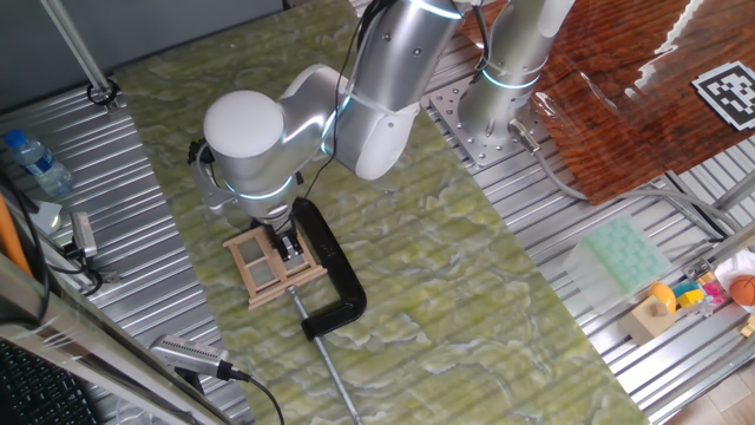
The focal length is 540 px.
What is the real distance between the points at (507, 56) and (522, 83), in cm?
7.8
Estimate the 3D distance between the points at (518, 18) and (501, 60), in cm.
10.0
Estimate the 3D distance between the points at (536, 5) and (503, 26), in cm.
9.9
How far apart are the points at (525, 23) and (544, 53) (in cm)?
9.6
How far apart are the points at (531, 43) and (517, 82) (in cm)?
10.2
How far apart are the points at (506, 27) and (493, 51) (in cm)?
6.2
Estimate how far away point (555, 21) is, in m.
0.935
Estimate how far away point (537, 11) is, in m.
0.910
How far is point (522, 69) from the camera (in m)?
1.039
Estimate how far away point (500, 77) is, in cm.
107.2
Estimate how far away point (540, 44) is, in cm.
98.6
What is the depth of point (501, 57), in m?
1.032
